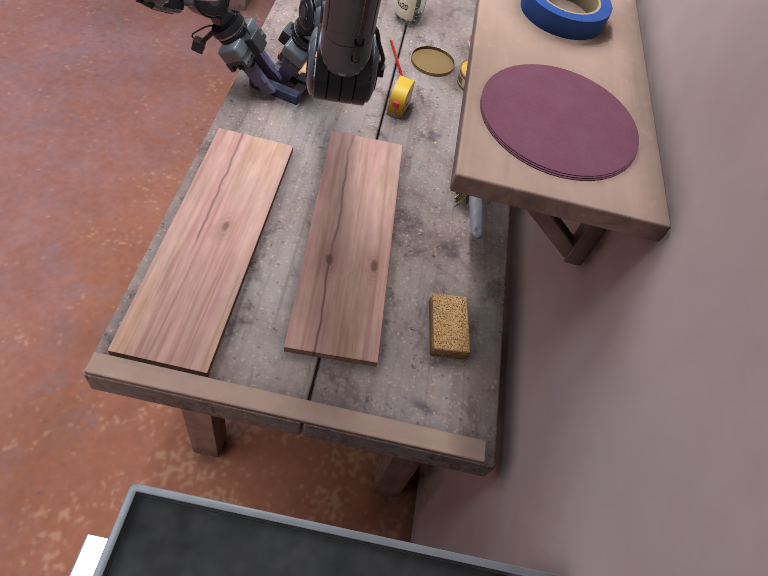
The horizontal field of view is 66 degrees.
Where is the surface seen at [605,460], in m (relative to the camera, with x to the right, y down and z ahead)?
(0.226, 0.176, 0.606)

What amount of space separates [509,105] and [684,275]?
25.2 centimetres

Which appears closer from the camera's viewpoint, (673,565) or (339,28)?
(673,565)

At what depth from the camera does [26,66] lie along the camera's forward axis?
7.456 ft

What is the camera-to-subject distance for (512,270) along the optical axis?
1.160 meters

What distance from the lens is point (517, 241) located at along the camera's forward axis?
117.5 cm

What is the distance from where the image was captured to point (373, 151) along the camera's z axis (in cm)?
121.3

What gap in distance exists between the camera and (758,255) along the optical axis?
44.6 centimetres

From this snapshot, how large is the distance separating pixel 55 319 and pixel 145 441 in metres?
0.472

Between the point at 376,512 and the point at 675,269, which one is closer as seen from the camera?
the point at 675,269

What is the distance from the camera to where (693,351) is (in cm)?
49.9

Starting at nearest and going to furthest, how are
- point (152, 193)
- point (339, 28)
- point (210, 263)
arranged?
point (339, 28) → point (210, 263) → point (152, 193)

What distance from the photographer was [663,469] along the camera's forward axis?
502mm

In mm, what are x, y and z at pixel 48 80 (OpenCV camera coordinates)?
(-1269, -785, 2251)

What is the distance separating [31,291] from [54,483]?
0.594 metres

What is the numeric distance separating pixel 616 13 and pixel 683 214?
1.238 ft

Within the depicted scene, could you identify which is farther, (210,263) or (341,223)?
(341,223)

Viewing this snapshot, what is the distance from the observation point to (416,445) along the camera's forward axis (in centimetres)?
88.6

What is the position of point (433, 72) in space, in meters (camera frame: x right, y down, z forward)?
(0.118, -0.515, 1.421)

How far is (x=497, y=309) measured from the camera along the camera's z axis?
1064mm

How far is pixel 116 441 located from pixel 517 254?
3.754 ft

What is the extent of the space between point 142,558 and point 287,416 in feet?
1.058

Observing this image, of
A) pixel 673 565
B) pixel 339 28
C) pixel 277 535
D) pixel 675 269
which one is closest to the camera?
pixel 673 565
